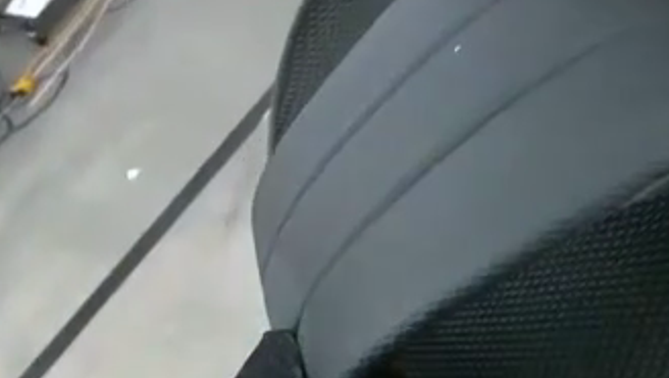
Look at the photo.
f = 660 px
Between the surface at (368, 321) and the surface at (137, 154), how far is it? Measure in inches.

Roughly 87.2 in.

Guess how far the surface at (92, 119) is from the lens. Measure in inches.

The surface at (92, 119) sits about 96.2 in away.

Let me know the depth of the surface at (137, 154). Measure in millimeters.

Somewhere near 2191 mm.

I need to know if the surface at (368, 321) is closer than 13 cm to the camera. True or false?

True

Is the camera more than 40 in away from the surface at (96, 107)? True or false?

True

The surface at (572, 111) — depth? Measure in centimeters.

The surface at (572, 111) sits about 8.3 cm away.

